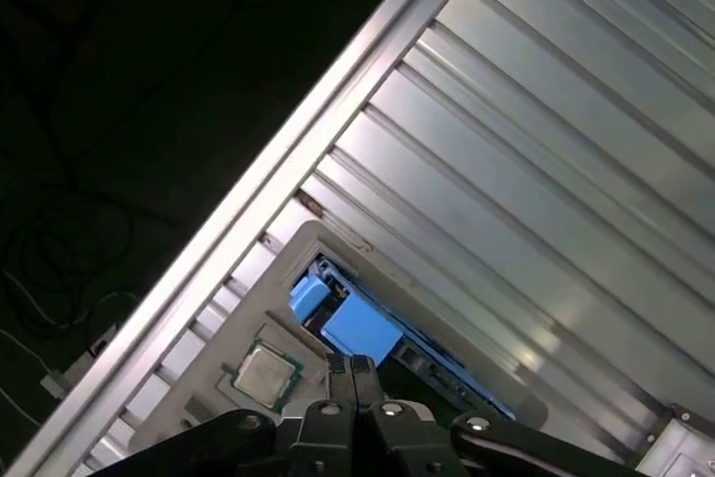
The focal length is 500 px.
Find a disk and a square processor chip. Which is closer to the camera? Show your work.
Disk: at (343, 321), depth ≈ 19.4 cm
Square processor chip: at (267, 372), depth ≈ 32.8 cm
Depths: 19.4 < 32.8
Closer: disk
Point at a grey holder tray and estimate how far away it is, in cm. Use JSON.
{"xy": [292, 257], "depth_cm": 34.3}
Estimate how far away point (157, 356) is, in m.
0.349
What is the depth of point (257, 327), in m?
0.332
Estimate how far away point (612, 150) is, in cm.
35.8
